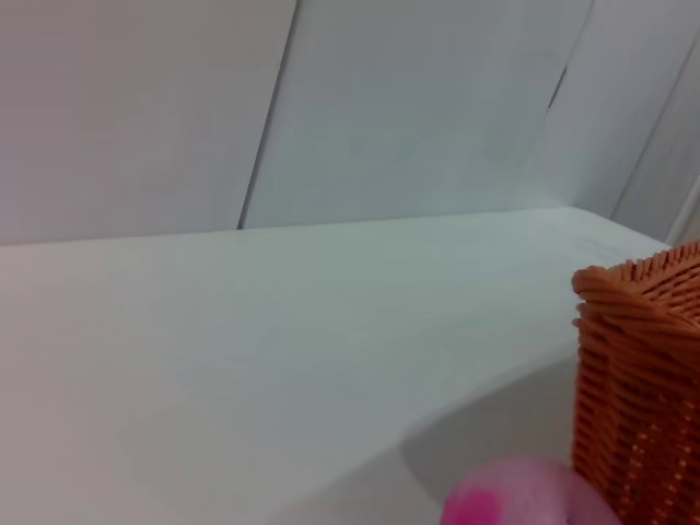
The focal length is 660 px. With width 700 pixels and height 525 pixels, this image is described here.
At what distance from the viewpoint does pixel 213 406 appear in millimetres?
282

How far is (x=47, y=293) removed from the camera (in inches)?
12.72

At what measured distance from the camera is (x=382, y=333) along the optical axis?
0.389 metres

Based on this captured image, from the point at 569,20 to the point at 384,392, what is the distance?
1.529ft

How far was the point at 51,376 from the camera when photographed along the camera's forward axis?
0.270 m

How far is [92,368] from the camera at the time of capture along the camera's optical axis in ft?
0.927

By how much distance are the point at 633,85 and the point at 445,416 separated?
0.659m

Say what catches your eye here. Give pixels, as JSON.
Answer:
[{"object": "peach", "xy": [522, 499]}]

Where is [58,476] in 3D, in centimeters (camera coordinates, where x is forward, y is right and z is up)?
(22.5, -9.5, -7.1)

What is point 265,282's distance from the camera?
15.83 inches

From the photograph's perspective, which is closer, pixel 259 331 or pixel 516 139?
pixel 259 331

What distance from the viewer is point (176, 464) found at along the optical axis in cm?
24.6

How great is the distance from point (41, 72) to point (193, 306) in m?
0.134

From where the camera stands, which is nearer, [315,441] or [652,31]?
[315,441]

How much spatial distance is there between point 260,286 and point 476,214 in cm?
36.0

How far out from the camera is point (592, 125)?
795mm

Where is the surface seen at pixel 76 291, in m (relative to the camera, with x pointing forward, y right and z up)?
(0.332, -0.132, -0.013)

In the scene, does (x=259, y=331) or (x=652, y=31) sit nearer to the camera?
(x=259, y=331)
